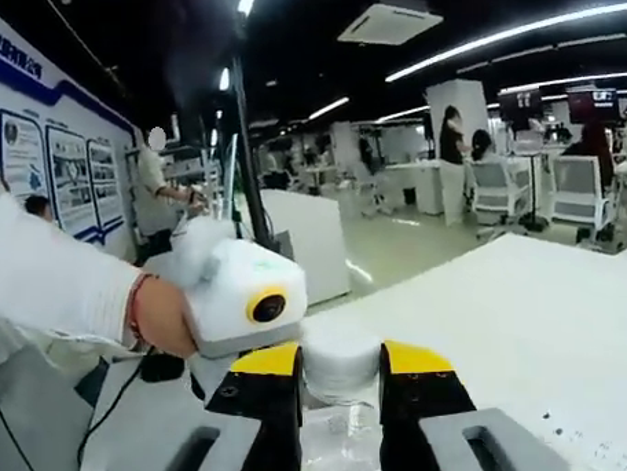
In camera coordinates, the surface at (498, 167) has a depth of 220.9 centimetres.
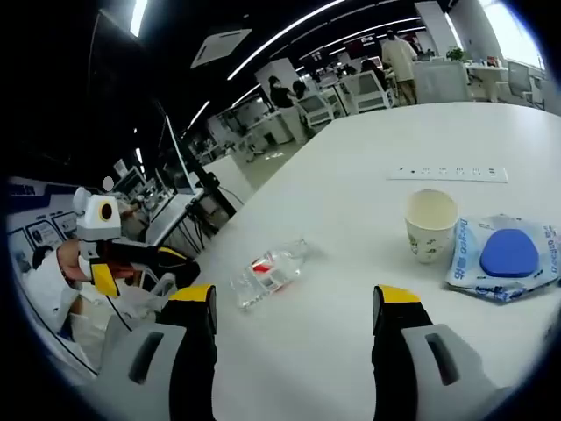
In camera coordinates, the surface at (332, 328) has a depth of 19.7 centimetres.
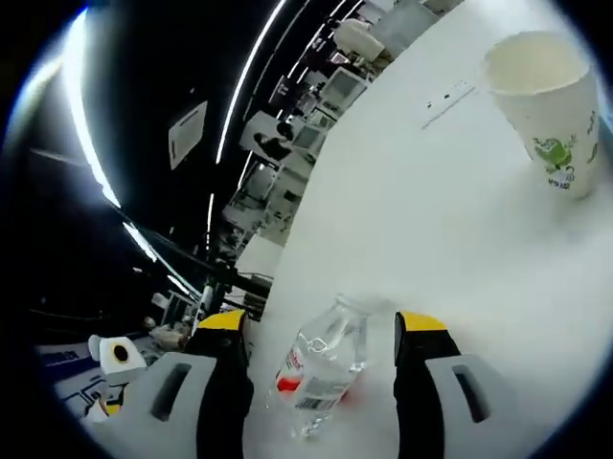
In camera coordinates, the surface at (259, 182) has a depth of 499.6 centimetres.
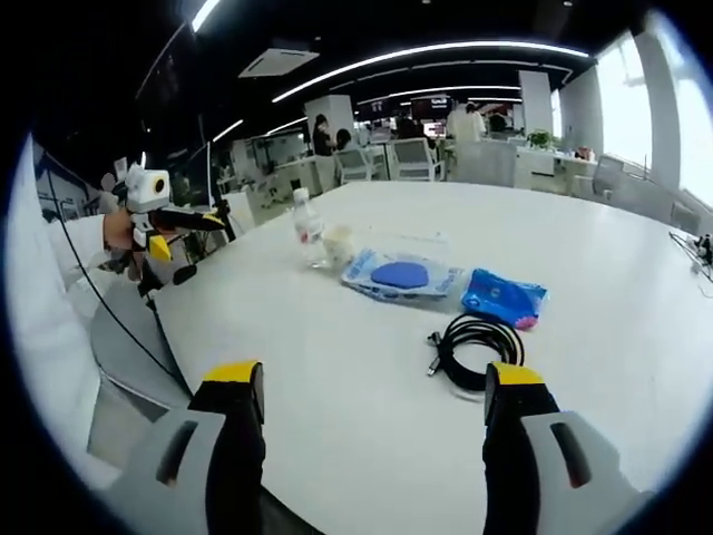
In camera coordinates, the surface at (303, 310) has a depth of 40.6 centimetres.
